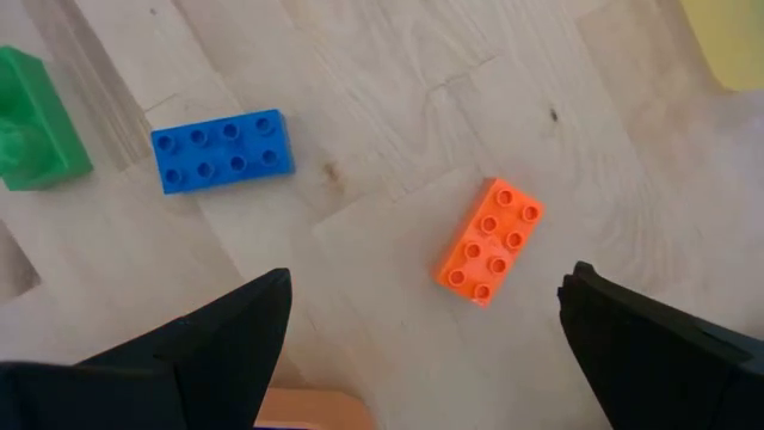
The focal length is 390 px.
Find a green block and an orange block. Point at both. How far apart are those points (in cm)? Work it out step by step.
Green block: at (43, 155), depth ≈ 18.2 cm
Orange block: at (505, 215), depth ≈ 19.8 cm
Gap across the image ≈ 22.5 cm
Depth gap = 19.8 − 18.2 = 1.6 cm
Straight-line distance = √(gap across the image² + depth gap²) = √(22.5² + 1.6²) = 22.6 cm
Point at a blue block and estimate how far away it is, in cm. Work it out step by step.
Location: (229, 149)
Edge pixels: (158, 163), (287, 140)
Apparent span = √((287 − 158)² + (163 − 140)²) = 131 px
Actual span ≈ 6.2 cm
Depth = focal length × actual span ÷ apparent span = 390 × 6.2 ÷ 131 = 18.5 cm
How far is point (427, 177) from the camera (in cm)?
21.2
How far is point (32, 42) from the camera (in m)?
0.195
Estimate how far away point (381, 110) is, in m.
0.208
